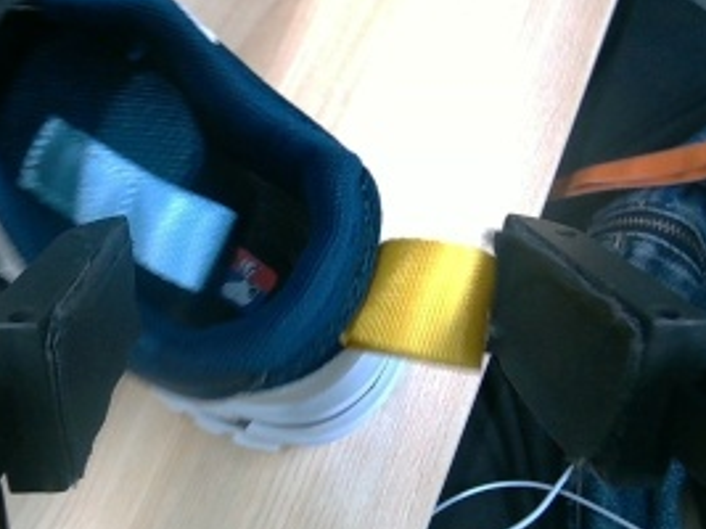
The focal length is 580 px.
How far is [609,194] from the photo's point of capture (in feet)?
0.956

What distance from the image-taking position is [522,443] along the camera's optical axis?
24.7 cm

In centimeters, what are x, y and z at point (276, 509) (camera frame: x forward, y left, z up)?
(18.3, 2.5, -7.9)

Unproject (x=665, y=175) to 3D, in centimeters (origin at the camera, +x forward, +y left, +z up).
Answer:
(28.0, -14.0, 4.0)

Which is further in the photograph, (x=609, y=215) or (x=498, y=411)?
(x=609, y=215)

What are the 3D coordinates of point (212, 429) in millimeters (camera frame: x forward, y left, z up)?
(180, 45, -53)

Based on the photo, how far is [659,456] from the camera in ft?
0.259

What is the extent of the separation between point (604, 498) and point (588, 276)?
0.190 metres

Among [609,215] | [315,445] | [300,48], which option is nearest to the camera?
[315,445]

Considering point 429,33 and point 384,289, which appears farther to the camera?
point 429,33

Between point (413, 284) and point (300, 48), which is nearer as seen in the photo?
point (413, 284)

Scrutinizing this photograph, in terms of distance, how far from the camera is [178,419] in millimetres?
181

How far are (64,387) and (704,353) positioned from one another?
0.080 metres

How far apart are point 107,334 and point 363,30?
6.99 inches

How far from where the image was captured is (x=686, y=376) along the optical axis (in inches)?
2.97

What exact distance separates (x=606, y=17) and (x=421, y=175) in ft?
0.364

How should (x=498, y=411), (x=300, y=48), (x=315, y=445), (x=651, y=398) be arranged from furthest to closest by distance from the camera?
(x=498, y=411), (x=300, y=48), (x=315, y=445), (x=651, y=398)

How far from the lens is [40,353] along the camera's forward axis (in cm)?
6.7

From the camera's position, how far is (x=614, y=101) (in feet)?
0.991

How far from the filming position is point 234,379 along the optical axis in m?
0.110

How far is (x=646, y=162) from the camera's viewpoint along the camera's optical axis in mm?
286

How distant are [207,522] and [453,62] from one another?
19.0 cm
